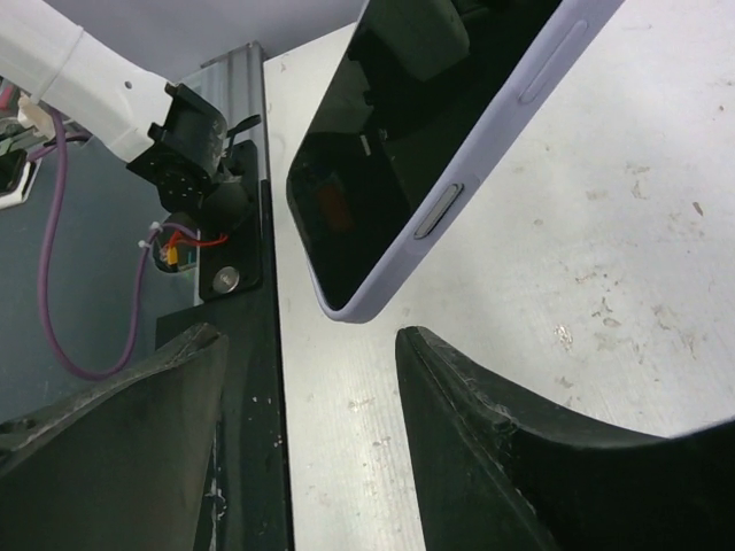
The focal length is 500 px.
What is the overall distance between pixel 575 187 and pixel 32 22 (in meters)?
0.436

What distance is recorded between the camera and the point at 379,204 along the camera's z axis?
14.0 centimetres

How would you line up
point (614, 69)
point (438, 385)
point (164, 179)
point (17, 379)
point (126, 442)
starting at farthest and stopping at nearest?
point (17, 379) > point (614, 69) > point (164, 179) > point (438, 385) > point (126, 442)

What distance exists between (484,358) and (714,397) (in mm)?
142

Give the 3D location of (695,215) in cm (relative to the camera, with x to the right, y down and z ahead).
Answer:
(24.2, -4.5, 39.2)

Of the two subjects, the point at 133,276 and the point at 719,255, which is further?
the point at 133,276

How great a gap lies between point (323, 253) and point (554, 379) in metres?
0.265

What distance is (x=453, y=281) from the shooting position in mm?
427

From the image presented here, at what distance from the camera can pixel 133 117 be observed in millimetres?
379

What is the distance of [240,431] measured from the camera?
41.9cm

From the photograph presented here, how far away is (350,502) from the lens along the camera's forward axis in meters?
0.369

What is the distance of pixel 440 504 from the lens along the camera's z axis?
10.2 centimetres

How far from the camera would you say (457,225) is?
45.1cm

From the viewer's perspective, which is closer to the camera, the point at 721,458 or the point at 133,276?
the point at 721,458

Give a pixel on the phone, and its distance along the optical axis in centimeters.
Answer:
[386,115], 14.2 centimeters

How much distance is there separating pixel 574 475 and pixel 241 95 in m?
0.664

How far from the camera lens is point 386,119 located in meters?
0.141

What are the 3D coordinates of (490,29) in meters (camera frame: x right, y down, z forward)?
(0.027, -0.054, 0.111)
